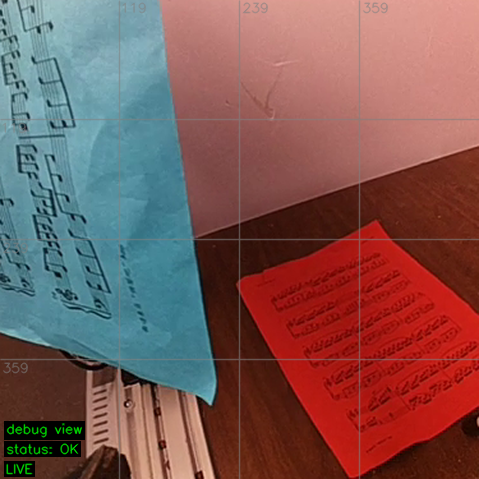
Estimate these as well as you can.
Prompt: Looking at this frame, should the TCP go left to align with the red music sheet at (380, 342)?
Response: No.

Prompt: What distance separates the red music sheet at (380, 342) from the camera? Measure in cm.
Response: Approximately 43.4 centimeters.

